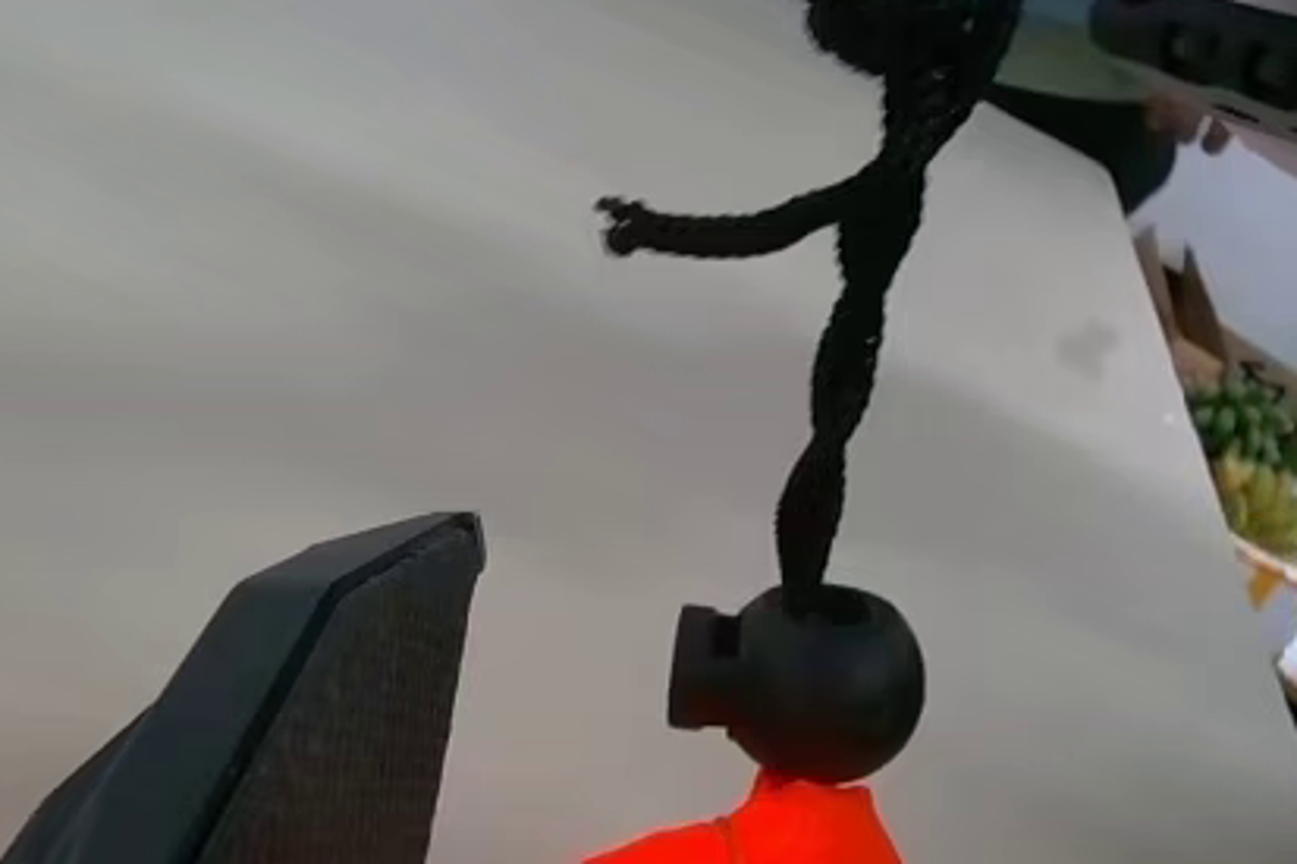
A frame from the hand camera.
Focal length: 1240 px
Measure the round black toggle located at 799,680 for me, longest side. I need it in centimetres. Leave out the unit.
2.6
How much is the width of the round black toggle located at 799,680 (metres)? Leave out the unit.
0.017
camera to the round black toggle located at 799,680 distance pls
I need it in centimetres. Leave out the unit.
11.6
